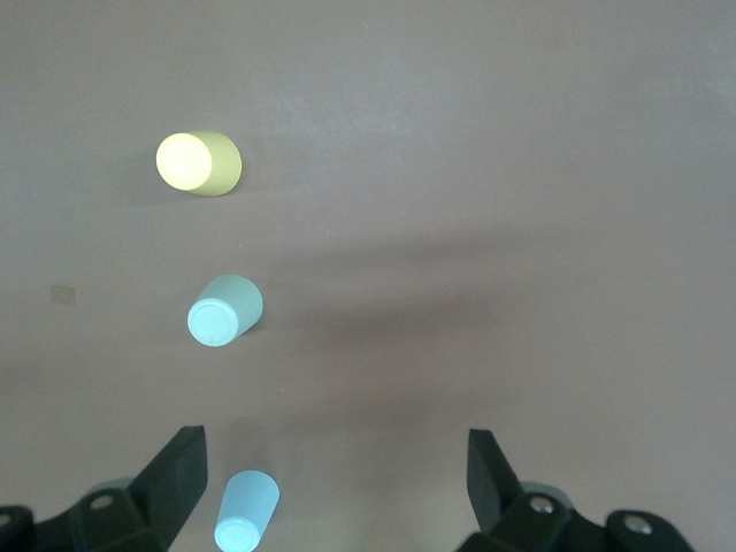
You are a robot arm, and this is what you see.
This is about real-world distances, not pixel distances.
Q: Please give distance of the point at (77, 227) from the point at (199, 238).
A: 5.9 inches
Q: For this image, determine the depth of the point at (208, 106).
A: 20.2 inches
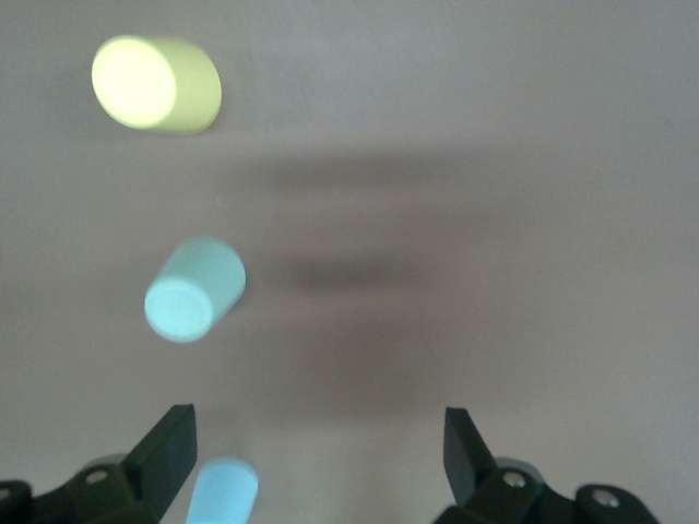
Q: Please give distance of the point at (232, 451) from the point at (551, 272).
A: 16.0 inches
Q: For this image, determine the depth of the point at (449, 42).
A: 13.7 inches
